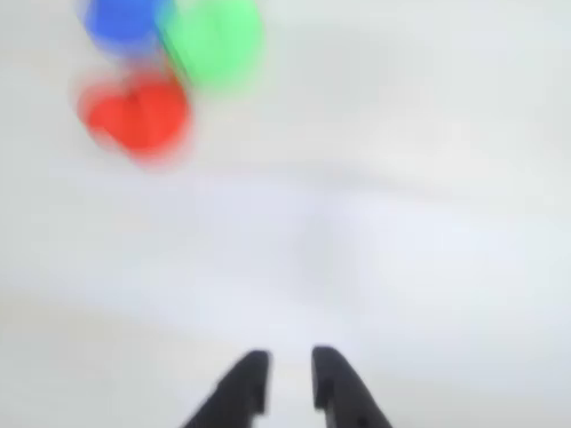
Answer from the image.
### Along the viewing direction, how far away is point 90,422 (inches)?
9.7

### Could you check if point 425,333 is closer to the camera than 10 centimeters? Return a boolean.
false

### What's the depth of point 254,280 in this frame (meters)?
0.254

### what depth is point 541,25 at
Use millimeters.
270

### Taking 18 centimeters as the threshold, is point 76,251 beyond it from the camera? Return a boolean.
true

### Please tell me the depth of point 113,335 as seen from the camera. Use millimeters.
254

